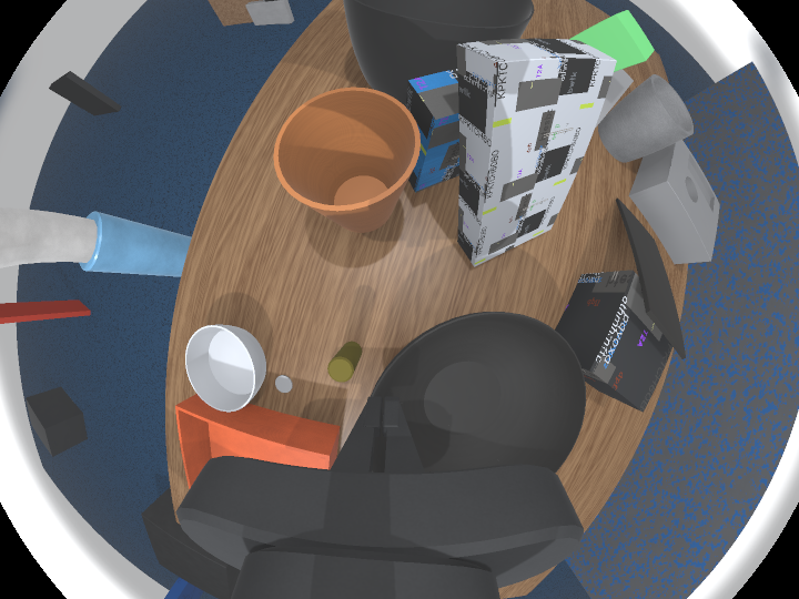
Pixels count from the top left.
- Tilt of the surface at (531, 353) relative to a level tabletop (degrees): 49 degrees
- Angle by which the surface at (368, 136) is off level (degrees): 83 degrees
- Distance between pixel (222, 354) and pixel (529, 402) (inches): 12 inches
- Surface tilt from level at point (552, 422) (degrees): 61 degrees
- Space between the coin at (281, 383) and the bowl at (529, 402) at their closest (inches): 4 inches
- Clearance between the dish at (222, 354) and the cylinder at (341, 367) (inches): 3 inches
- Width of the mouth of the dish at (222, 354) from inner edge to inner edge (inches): 3 inches
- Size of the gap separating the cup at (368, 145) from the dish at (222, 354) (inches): 5 inches
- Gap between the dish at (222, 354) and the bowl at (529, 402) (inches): 4 inches
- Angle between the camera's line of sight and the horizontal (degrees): 87 degrees
